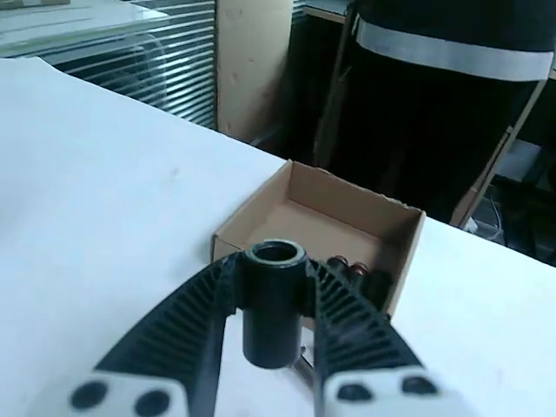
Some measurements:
**Find the real distance, not the image one, between the surface at (384,199) and the surface at (150,76).**
0.773m

**distance the surface at (244,398) and the upright black sleeve at (274,295)**
0.171m

**How far are the surface at (132,255) and the surface at (265,83) from each other?**
1.108m

**What is the Euclidean distance between the surface at (29,257) and the surface at (301,107)?**
1.516m

